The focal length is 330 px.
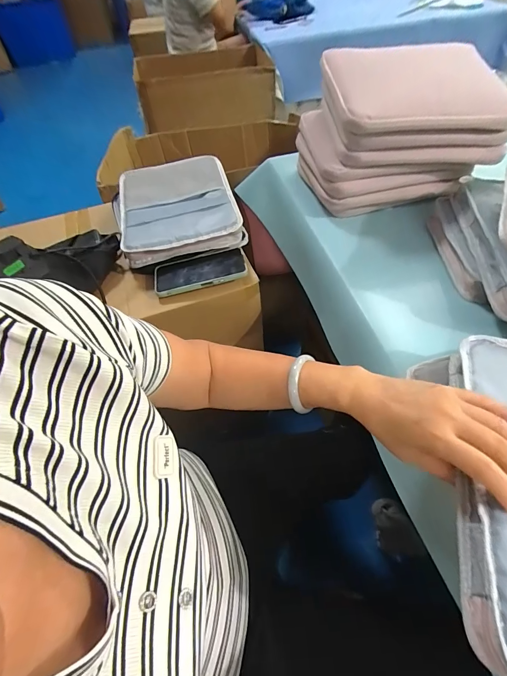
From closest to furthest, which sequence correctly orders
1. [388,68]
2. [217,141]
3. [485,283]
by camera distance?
1. [485,283]
2. [388,68]
3. [217,141]

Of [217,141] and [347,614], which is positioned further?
[217,141]

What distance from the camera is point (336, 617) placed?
19.41 inches

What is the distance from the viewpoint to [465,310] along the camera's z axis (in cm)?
47.6

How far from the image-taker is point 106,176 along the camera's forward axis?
108.1cm

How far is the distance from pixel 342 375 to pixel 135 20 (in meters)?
2.429

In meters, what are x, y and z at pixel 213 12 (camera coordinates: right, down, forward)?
(-0.176, -1.436, 1.469)

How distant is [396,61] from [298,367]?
0.590 meters

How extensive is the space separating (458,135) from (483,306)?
0.285 metres

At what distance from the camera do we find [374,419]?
0.321 metres

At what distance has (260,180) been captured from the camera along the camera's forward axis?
80.8cm

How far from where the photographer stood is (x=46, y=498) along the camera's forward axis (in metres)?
0.187

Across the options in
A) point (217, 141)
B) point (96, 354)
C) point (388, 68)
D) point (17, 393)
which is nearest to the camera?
point (17, 393)

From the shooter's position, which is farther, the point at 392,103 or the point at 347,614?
the point at 392,103

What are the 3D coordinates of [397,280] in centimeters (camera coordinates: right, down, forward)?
(22.5, -8.9, 51.9)

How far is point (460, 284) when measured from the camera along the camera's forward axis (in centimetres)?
49.2

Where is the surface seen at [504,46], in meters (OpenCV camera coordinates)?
(1.223, -1.421, 1.625)

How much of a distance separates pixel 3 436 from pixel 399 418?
29.3 centimetres

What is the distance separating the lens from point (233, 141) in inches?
42.04

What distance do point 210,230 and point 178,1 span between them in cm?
125.0

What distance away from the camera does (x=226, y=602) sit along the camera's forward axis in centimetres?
34.8

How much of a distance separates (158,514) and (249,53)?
179.6cm

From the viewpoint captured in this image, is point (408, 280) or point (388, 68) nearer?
point (408, 280)
